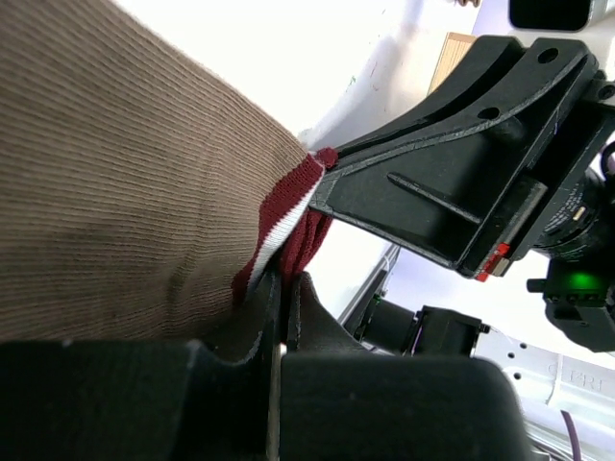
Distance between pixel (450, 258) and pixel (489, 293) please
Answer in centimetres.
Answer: 63.9 centimetres.
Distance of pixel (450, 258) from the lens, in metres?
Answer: 0.162 metres.
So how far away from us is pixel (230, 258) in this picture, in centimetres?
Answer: 11.1 centimetres.
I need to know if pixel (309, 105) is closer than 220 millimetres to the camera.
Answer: Yes.
